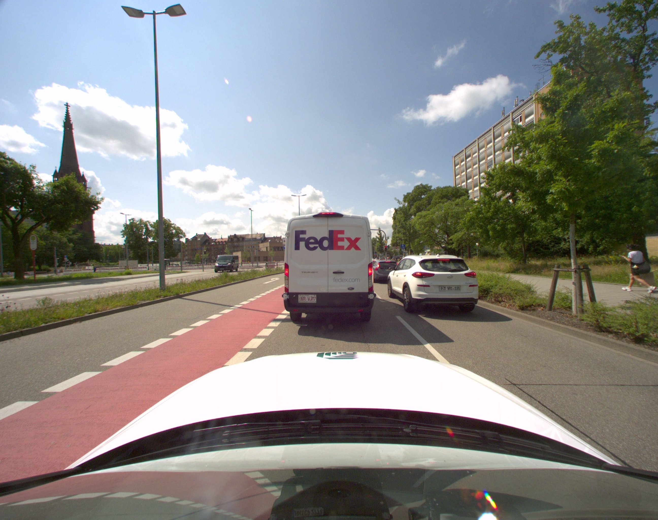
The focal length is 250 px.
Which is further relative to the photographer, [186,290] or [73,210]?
[73,210]

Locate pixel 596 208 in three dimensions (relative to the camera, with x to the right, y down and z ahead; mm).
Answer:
(14319, -2669, 13419)

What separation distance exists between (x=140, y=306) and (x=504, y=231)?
68.1 feet

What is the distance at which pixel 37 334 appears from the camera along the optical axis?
521 centimetres

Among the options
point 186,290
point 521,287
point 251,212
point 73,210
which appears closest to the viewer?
point 521,287

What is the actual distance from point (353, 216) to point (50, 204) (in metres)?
31.4

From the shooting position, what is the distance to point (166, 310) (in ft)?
24.8

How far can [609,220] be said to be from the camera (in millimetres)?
13226

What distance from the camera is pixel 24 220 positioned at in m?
21.6

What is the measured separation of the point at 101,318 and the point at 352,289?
22.3 feet

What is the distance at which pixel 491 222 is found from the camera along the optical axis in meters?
16.9

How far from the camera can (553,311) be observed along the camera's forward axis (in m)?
6.07

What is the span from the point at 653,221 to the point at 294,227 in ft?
62.6

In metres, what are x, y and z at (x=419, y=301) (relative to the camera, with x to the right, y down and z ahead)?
(2.27, 1.12, 6.51)

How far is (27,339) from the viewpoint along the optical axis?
4.89 m

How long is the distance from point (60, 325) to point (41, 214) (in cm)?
2455

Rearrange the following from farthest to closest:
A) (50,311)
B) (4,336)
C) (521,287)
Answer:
(521,287), (50,311), (4,336)

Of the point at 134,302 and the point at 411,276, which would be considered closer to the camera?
the point at 411,276

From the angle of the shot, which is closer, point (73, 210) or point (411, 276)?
point (411, 276)

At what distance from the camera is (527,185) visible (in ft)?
20.0

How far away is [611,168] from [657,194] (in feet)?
41.8

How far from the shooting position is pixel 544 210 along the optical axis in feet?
19.4

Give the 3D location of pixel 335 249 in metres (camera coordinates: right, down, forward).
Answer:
(0.05, -0.18, 5.34)
